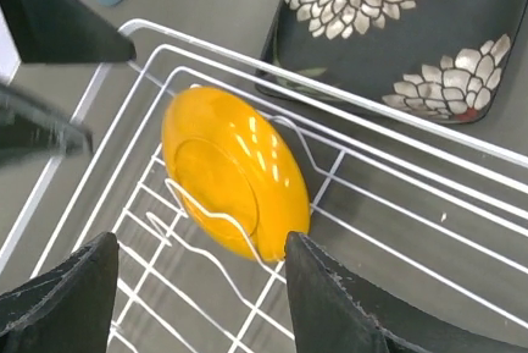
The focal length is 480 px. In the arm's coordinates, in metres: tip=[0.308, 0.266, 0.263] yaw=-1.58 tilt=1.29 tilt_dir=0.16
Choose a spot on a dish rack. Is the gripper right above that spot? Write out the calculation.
Dish rack: pixel (472, 229)
Where the gripper would land: (376, 310)
Offset right in the image ≈ 0.073 m
Offset up in the image ≈ 0.051 m
Image right, in the arm's axes = (cos(yaw), sin(yaw)) = (cos(-1.58), sin(-1.58)) = (-0.009, -1.000)
Image up, in the arm's axes = (-sin(yaw), cos(yaw)) = (1.000, -0.009)
Move = offset right · image right + offset up · image up = 0.073 · (-0.009, -1.000) + 0.051 · (1.000, -0.009) = (0.050, -0.073) m
Goal = tip + move = (0.308, 0.266) + (0.050, -0.073) = (0.358, 0.193) m
Distance to move = √(0.050² + (-0.073)²) = 0.088 m
Lined up (within 0.02 m)? 0.088 ≥ 0.02, so no
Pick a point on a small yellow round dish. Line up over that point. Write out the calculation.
Small yellow round dish: pixel (226, 154)
Where the gripper would land: (376, 310)
Offset right in the image ≈ -0.066 m
Offset up in the image ≈ 0.098 m
Image right, in the arm's axes = (cos(yaw), sin(yaw)) = (cos(-1.58), sin(-1.58)) = (-0.009, -1.000)
Image up, in the arm's axes = (-sin(yaw), cos(yaw)) = (1.000, -0.009)
Move = offset right · image right + offset up · image up = -0.066 · (-0.009, -1.000) + 0.098 · (1.000, -0.009) = (0.099, 0.065) m
Goal = tip + move = (0.308, 0.266) + (0.099, 0.065) = (0.407, 0.331) m
Distance to move = √(0.099² + 0.065²) = 0.118 m
Lined up already (within 0.02 m)? 0.118 ≥ 0.02, so no
